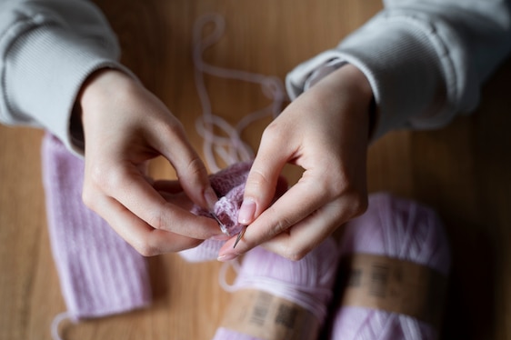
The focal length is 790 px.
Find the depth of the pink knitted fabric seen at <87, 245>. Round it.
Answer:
65 cm.
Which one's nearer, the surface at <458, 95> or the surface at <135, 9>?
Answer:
The surface at <458, 95>.
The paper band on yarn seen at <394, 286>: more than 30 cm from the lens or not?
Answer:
Yes.
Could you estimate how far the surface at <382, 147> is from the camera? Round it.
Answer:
68 cm.
